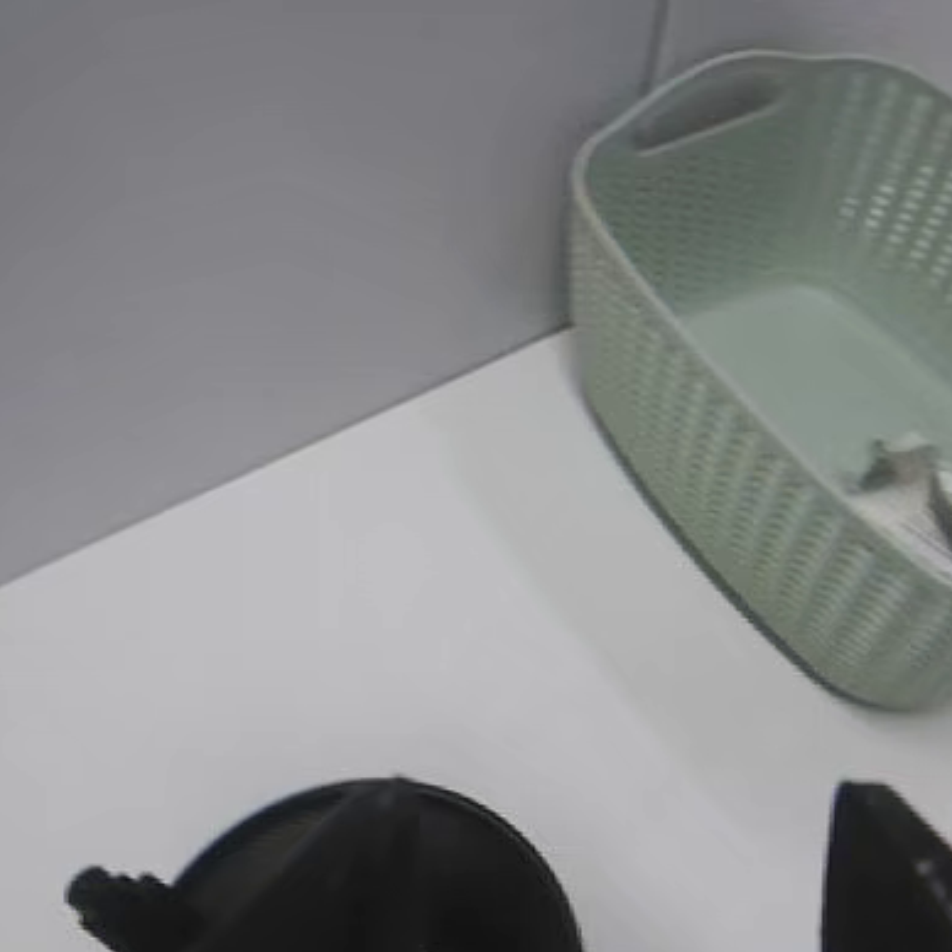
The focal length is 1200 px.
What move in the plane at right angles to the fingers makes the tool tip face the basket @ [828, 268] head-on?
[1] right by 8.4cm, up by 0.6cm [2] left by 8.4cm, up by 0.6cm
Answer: 1
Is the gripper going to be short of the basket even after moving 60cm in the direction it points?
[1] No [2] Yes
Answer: 1
